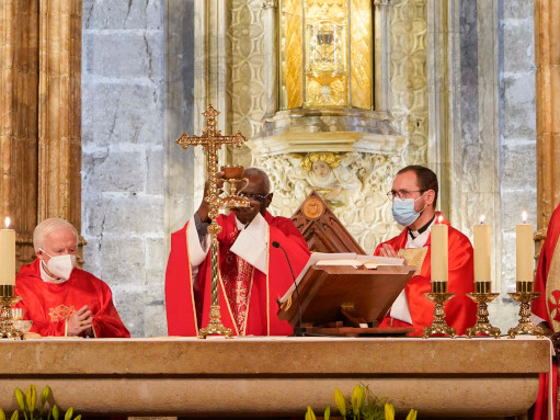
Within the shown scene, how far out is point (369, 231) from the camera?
20258 mm

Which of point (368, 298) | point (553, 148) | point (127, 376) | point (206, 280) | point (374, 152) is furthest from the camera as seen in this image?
point (374, 152)

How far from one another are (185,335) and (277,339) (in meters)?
3.58

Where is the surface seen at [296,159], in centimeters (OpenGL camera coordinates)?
(14, 43, -1989)

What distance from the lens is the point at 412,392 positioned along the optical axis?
25.3ft

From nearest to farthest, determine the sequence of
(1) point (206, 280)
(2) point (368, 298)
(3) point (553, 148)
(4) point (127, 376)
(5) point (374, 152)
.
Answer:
(4) point (127, 376)
(2) point (368, 298)
(1) point (206, 280)
(3) point (553, 148)
(5) point (374, 152)

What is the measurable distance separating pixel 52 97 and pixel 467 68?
204 inches

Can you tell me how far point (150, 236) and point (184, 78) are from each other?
4.64 feet

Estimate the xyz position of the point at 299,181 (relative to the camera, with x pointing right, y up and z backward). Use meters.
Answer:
(0.17, 0.24, -19.96)

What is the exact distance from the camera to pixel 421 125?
2056 centimetres

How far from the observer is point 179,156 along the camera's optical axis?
20212 millimetres

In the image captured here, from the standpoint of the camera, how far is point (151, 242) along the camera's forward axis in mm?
20334

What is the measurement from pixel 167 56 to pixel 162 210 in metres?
1.37

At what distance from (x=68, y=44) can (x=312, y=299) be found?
7572mm

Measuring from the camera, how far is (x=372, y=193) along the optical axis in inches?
795

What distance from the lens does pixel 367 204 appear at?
20273 mm

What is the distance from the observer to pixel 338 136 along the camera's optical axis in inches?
756

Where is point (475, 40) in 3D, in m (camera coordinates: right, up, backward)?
(1.71, 1.48, -20.41)

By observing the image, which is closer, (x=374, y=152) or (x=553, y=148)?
(x=553, y=148)

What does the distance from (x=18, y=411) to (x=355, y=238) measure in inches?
500

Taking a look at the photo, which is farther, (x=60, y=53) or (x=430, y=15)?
(x=430, y=15)

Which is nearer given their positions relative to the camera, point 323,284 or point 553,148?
point 323,284

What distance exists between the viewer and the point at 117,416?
8581 millimetres
